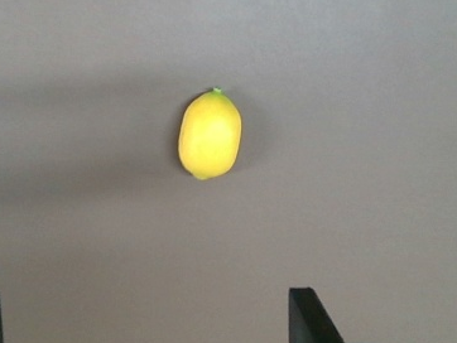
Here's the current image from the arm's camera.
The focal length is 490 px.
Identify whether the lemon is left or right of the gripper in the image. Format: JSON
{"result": "right"}
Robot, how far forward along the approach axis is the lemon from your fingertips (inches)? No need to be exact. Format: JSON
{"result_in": 12}
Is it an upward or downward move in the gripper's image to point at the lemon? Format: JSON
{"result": "up"}
